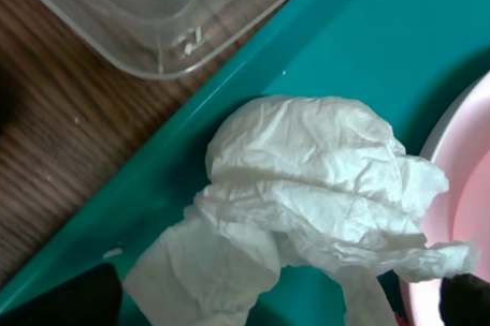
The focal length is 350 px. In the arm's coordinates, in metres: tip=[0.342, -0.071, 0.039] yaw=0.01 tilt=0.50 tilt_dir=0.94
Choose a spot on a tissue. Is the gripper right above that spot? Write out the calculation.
Tissue: pixel (316, 198)
Going straight down, the gripper lands at: (274, 278)
Error right in the image ≈ 0.008 m
Error up in the image ≈ 0.024 m
Image right, in the arm's axes = (cos(yaw), sin(yaw)) = (cos(0.01), sin(0.01)) = (1.000, 0.010)
Image up, in the arm's axes = (-sin(yaw), cos(yaw)) = (-0.010, 1.000)
Move = error right × image right + error up × image up = 0.008 × (1.000, 0.010) + 0.024 × (-0.010, 1.000) = (0.008, 0.024) m
New position = tip + move = (0.342, -0.071) + (0.008, 0.024) = (0.350, -0.047) m
Length of the move = √(0.008² + 0.024²) = 0.025 m
Lined up (within 0.02 m)? 0.025 ≥ 0.02, so no
